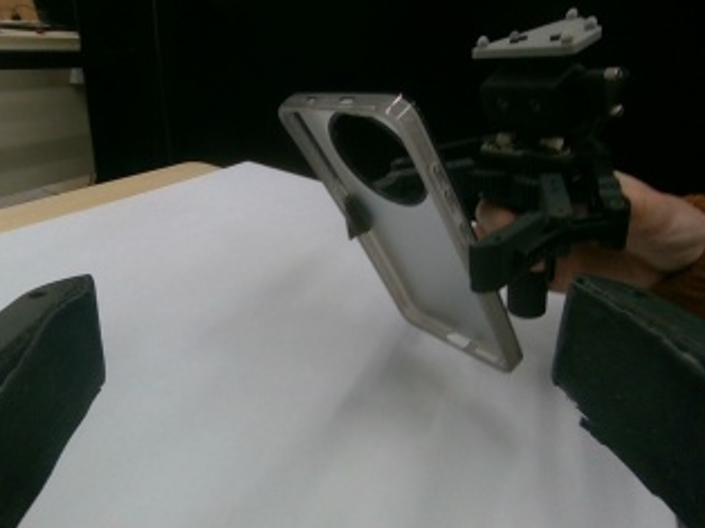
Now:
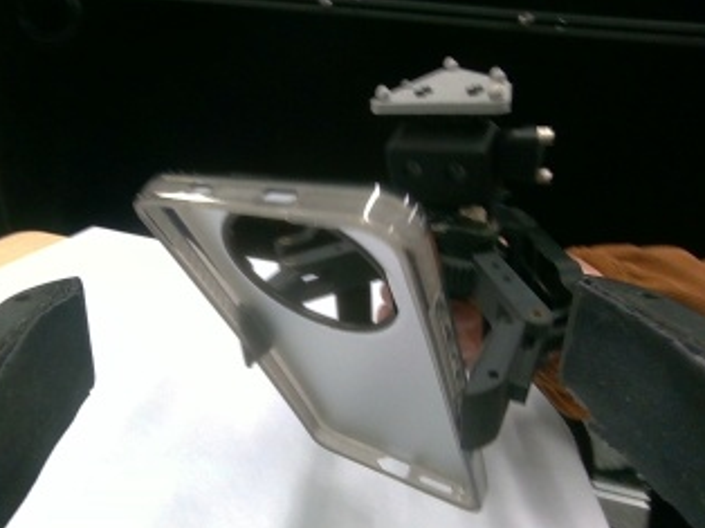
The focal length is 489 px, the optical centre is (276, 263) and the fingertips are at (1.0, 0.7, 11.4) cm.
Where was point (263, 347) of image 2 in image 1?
[363, 228]
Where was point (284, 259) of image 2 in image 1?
[393, 171]
